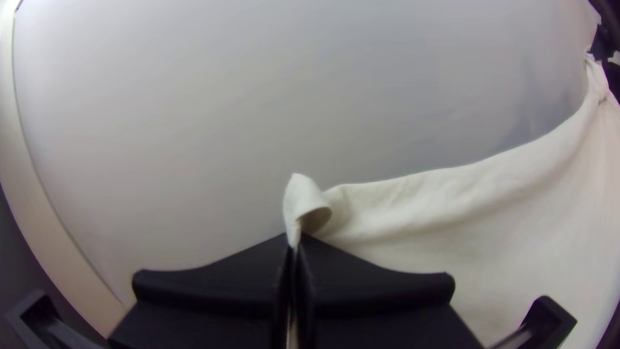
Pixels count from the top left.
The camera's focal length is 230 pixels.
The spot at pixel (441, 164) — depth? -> 381 millimetres.
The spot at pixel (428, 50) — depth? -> 317 millimetres.
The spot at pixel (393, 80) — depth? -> 331 millimetres.
